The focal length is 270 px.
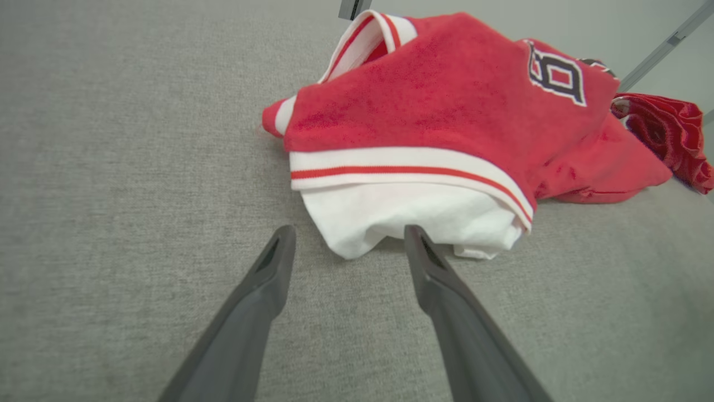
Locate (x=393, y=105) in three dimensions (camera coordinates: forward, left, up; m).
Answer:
(0.122, -0.016, 0.048)

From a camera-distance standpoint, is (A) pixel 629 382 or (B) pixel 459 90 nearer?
(B) pixel 459 90

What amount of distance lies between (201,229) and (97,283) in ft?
0.137

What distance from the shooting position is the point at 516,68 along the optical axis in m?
0.142

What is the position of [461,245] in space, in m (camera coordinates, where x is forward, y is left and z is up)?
(0.152, -0.057, -0.018)

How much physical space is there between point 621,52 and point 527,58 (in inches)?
42.72

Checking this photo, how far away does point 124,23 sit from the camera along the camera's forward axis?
19.3cm

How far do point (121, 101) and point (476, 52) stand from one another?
0.192 metres

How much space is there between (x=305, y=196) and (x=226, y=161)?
5.9cm

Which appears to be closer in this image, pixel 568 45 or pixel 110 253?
pixel 110 253

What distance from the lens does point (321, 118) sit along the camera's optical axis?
11.5 cm

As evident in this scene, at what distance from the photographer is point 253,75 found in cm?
19.5

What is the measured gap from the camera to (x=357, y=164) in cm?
12.0

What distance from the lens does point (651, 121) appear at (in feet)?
1.181

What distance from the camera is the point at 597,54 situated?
0.808m

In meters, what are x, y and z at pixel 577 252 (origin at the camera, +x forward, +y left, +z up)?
(0.199, -0.162, -0.029)

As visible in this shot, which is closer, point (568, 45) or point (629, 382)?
point (629, 382)

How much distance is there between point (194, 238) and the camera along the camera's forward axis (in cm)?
12.1

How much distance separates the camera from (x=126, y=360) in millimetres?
94

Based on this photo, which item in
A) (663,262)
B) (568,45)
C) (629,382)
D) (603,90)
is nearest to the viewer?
(629,382)

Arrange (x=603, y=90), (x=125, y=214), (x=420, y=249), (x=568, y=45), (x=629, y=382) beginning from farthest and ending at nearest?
(x=568, y=45) > (x=603, y=90) > (x=629, y=382) > (x=125, y=214) > (x=420, y=249)

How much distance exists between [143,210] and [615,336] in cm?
28.6
